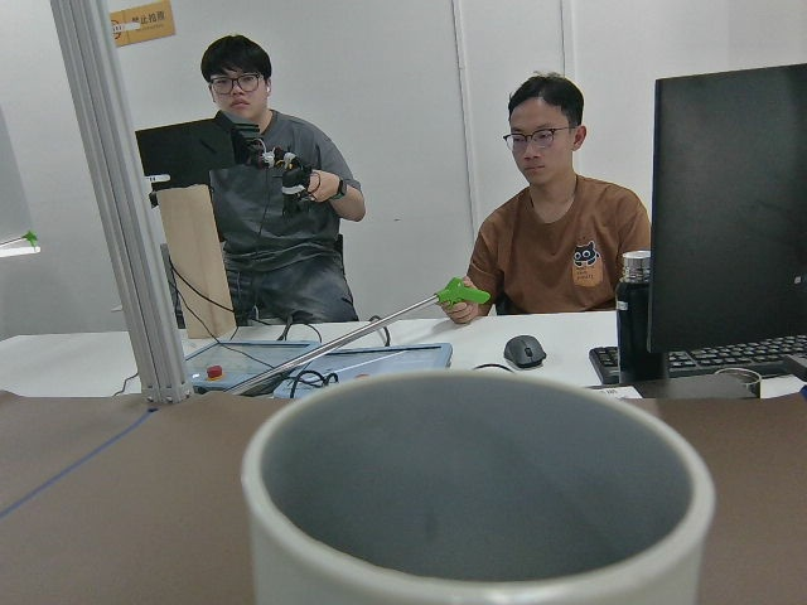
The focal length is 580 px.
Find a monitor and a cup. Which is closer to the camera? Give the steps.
Monitor: pixel (729, 158), depth ~ 64.3 cm
Cup: pixel (447, 485), depth ~ 14.8 cm
Depths: 14.8 < 64.3
Closer to the camera: cup
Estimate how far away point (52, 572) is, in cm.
49.2
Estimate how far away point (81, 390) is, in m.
1.27
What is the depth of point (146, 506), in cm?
57.8
